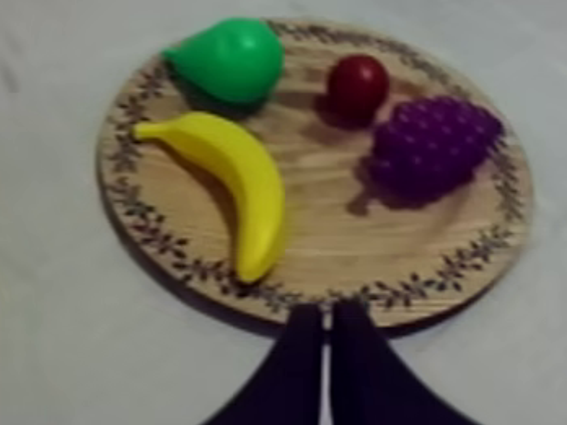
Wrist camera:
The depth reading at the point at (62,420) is 0.313 m.
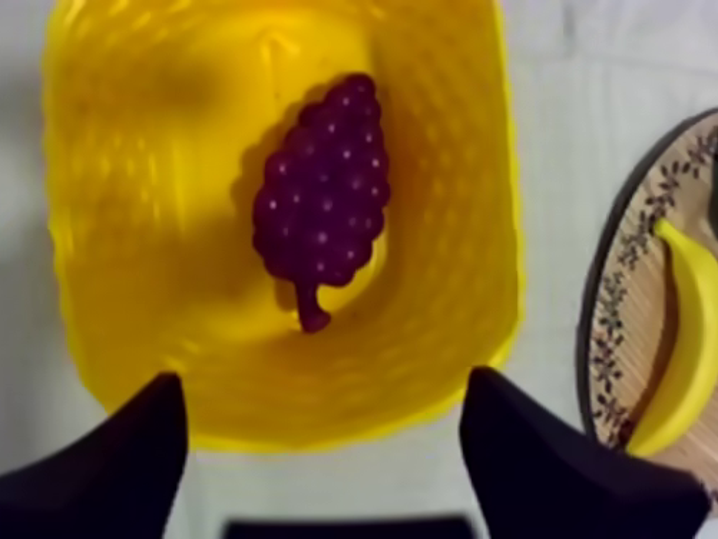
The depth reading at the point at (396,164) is 0.320 m.
